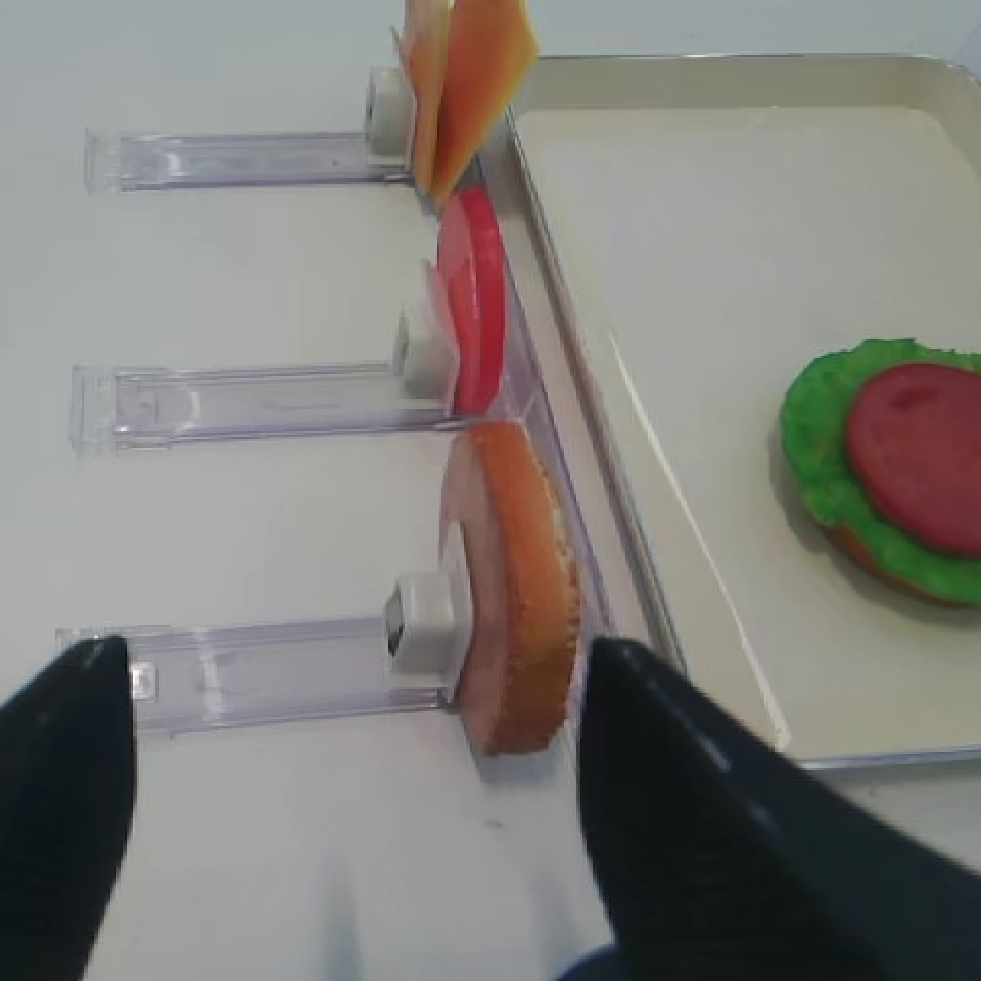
Looking at this frame, should the TCP go left to align with the tomato slice seen at 924,430?
Answer: no
How far must the jaws travel forward to reach the level of the tomato slice seen at 924,430? Measure in cm. Roughly is fine. Digits only.
Answer: 24
